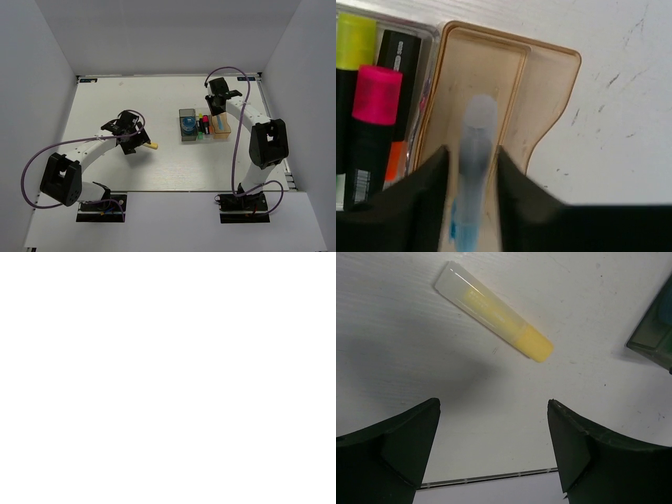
How far forward, along the gripper's axis, is the tan bin at (x=547, y=75) from the tips of the jaws? Use meters. A rough figure will do. Tell me briefly. Looks like 0.10m.
For the tan bin at (x=547, y=75), what's the left/right correction for the gripper? Use meters. A rough figure will do. Tell me briefly. Roughly 0.06m to the right.
